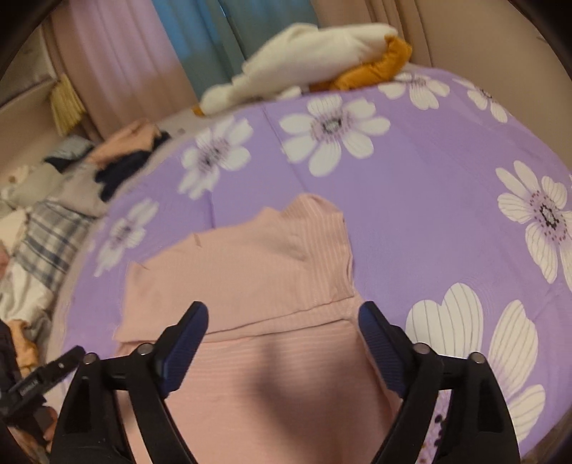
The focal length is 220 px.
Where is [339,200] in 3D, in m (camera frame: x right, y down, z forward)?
(0.076, -0.064, 0.301)

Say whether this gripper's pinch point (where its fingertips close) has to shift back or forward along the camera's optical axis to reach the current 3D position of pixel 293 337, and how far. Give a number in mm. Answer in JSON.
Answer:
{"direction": "forward", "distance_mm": 64}

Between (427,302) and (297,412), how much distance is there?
0.509 ft

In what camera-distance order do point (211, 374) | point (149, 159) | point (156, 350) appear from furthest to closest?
point (149, 159) → point (211, 374) → point (156, 350)

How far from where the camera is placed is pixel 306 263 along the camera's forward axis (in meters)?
0.230

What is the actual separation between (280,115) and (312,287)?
436 mm

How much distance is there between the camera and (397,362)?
0.065 m

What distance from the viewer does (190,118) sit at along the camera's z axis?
2.780ft

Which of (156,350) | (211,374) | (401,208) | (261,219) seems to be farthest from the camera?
(261,219)

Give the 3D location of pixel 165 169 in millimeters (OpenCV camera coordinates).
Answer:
(-362, -229, 567)

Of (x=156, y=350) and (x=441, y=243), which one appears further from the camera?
(x=441, y=243)

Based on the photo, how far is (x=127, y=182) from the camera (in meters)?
0.613

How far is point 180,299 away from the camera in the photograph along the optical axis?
267 millimetres

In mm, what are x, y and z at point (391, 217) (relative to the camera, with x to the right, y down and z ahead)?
(133, -35, 251)

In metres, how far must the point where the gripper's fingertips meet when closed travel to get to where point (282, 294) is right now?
0.094

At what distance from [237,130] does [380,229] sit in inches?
17.29

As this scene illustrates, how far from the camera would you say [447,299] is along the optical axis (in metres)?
0.167

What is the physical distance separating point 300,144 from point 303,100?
0.176 m

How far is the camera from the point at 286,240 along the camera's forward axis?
0.245 metres

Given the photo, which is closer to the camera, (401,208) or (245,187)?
(401,208)

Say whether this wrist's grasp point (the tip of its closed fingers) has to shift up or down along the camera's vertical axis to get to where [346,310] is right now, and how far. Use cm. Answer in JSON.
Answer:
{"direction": "down", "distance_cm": 2.2}

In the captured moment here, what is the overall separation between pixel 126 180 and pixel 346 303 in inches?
31.56

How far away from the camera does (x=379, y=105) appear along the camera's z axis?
39.4cm

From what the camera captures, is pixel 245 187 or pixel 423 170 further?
pixel 245 187

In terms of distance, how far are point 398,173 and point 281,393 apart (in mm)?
319

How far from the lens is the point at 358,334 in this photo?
17.6cm

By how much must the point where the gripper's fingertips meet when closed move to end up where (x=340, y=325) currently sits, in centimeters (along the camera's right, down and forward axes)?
(4.9, 3.6, 5.7)
